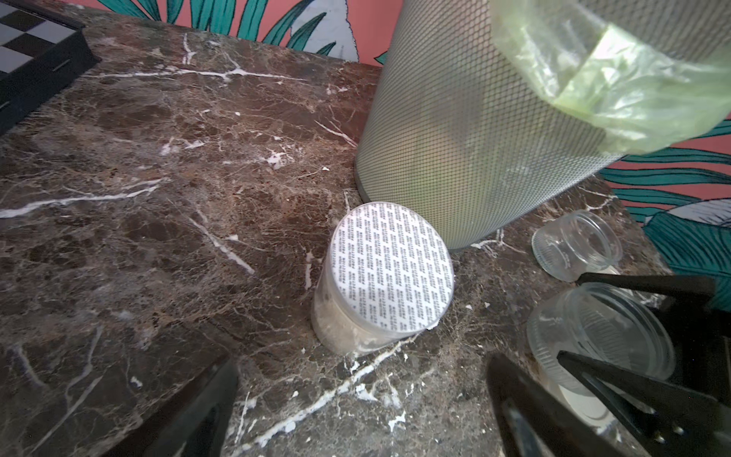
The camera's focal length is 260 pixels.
measured depth of pixel column 591, row 88 - 12.9 centimetres.
est. distance pixel column 157, row 24 to pixel column 483, row 275 - 57.6 centimetres.
spatial distance pixel column 101, row 382 to pixel column 591, row 88 - 35.1 centimetres.
lens-to-pixel column 483, row 275 distance - 33.8 centimetres.
pixel column 101, row 382 camera distance - 18.3 centimetres.
